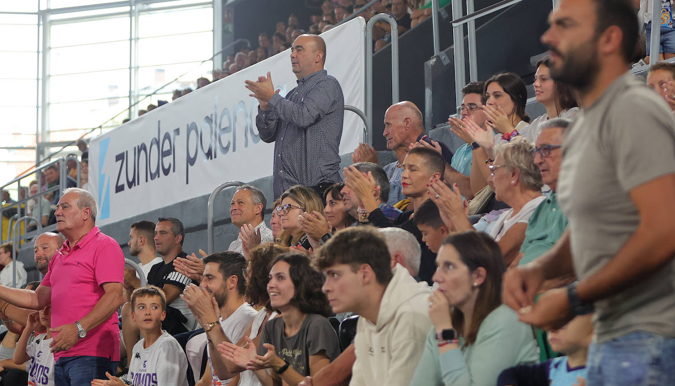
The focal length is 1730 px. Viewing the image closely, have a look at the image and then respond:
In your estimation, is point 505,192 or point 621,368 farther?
point 505,192

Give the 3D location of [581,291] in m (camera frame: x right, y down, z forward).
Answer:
(0.47, 0.19, 3.32)

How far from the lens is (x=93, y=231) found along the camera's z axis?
35.2ft

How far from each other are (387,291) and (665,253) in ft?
11.0

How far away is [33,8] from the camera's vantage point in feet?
128

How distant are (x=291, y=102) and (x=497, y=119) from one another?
7.53 feet

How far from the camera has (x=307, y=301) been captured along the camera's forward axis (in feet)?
25.4

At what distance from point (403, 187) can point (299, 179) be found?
2.73 m

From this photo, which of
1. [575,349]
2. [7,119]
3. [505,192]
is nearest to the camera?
[575,349]

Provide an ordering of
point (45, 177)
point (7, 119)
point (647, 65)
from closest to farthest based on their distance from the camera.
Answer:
point (647, 65) → point (45, 177) → point (7, 119)

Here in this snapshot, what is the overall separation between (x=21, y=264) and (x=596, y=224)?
1912 centimetres

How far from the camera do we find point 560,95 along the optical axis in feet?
28.9

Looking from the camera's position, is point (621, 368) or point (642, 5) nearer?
point (621, 368)

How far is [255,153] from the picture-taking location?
51.5ft

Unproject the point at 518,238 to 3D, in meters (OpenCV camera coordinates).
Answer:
(0.71, 0.18, 6.80)

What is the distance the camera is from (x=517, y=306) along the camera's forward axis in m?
3.51

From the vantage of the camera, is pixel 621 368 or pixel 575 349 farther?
pixel 575 349

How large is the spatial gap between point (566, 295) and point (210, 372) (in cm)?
603

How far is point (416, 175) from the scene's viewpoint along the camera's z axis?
8809mm

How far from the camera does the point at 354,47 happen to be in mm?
13686

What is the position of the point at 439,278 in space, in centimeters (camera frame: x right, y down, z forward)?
(33, 28, 552)

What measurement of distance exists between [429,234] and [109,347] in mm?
3372

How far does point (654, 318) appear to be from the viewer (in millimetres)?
3259
